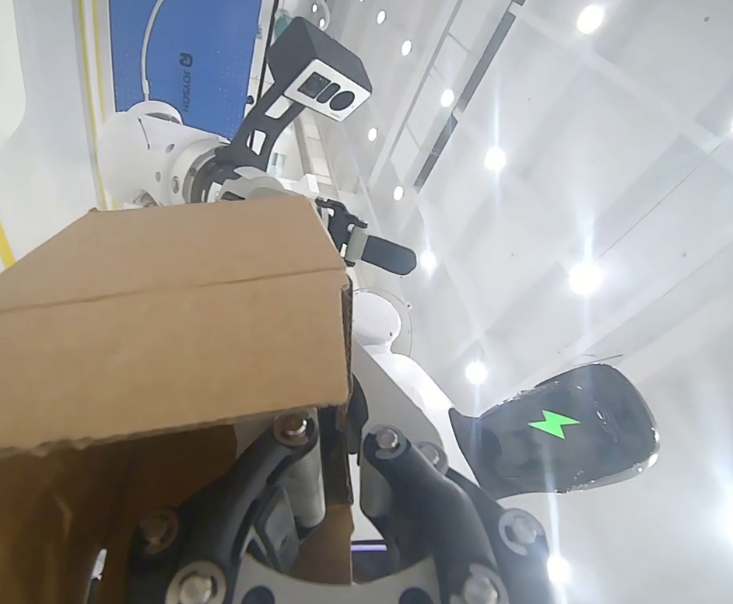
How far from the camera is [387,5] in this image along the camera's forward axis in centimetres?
635.9

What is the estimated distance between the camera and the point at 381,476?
0.263 feet

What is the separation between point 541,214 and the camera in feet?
15.555

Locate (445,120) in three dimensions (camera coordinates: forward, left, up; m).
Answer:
(5.726, -1.139, 2.630)

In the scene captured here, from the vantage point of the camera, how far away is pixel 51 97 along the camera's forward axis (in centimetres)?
196.9

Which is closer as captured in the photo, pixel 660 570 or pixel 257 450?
pixel 257 450

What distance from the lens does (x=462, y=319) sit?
5285mm

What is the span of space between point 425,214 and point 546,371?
284.1 centimetres

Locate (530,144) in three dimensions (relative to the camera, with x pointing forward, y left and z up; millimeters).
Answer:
(4969, -2053, 1975)

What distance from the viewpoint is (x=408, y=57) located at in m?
6.161

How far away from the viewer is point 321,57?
0.226 m

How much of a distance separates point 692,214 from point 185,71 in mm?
4773

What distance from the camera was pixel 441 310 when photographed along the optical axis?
5.554 metres

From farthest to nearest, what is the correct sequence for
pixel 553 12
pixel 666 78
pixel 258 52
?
pixel 553 12, pixel 666 78, pixel 258 52

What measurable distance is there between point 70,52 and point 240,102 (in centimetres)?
111.4

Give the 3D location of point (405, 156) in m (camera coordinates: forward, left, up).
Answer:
(6.372, -0.620, 2.358)

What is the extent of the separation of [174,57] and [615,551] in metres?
5.941

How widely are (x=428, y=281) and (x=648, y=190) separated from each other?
108.82 inches

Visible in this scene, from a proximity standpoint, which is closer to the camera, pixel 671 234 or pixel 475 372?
pixel 671 234

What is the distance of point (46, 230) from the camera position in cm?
198.7

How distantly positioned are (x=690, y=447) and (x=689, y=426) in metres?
0.203

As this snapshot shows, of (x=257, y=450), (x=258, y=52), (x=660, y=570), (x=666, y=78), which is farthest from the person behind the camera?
(x=666, y=78)

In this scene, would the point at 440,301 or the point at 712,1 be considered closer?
the point at 712,1
